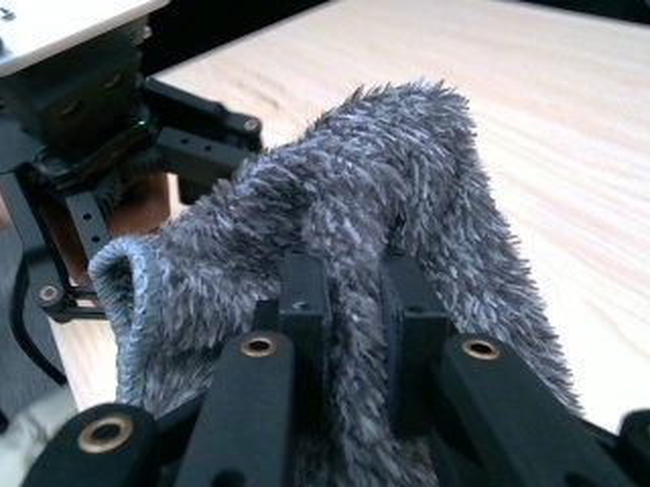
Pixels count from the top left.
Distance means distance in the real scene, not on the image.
**Pixel [254, 364] and pixel [204, 112]: distance? Tell me briefly.**
Around 15.6 centimeters.

**How far away from the viewer does pixel [395, 210] sit? Answer in a sentence.**
That's 9.8 centimeters.

**Please tell me whether pixel [5, 364] or pixel [388, 145] is farther from the camera. Answer in a sentence.**
Pixel [5, 364] is farther.

**Depth to pixel [612, 130], please. Tell me briefly.**
35.2 centimeters.

**Along the camera's viewing axis, how much farther is pixel [204, 112] than pixel [254, 364]? Tell me briefly.**
Looks like 12.9 centimeters.

**Checking: how far is pixel [323, 463] from my camera right now? Answer in a sentence.**
Pixel [323, 463] sits about 8.2 centimeters away.

